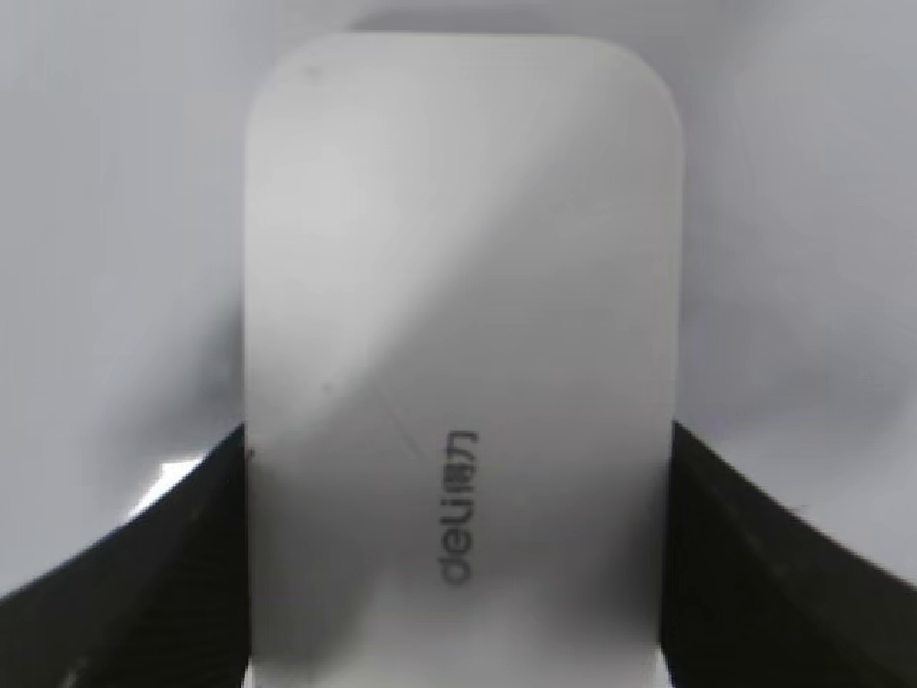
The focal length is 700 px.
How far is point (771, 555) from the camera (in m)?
0.078
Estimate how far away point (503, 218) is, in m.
0.102
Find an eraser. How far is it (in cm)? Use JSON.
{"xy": [459, 330], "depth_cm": 10.3}
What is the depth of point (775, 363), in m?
0.145
